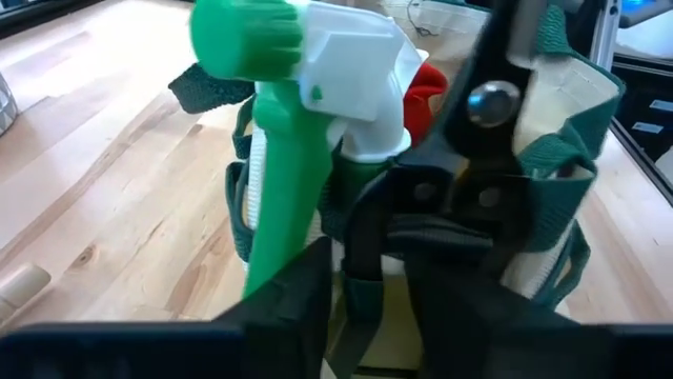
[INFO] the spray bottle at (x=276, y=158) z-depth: 8 cm
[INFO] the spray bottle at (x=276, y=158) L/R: Left
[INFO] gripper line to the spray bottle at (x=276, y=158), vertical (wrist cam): 4 cm up
